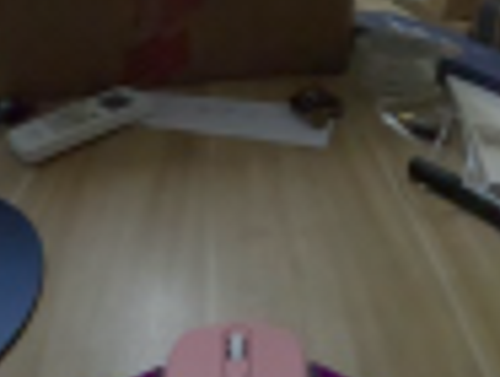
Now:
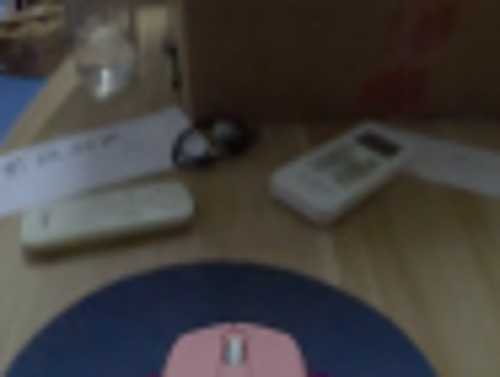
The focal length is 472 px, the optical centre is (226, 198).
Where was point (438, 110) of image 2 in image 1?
[209, 72]
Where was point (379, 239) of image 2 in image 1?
[73, 172]
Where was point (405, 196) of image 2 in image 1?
[123, 140]
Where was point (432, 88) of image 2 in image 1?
[197, 52]
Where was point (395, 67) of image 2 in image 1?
[151, 36]
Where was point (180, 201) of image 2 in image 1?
out of view
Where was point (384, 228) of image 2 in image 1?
[84, 164]
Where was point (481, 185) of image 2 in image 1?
[211, 128]
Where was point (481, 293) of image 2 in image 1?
[137, 209]
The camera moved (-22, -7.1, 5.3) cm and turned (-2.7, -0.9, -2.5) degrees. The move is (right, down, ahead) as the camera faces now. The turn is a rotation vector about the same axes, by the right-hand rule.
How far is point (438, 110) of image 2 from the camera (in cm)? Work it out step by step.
Same point in image 1: (209, 72)
Lens distortion: too large to triangulate
Depth by eye ≈ 44.3 cm
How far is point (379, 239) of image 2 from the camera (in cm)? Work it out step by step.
Same point in image 1: (73, 172)
Lens distortion: too large to triangulate
Depth by eye ≈ 31.1 cm
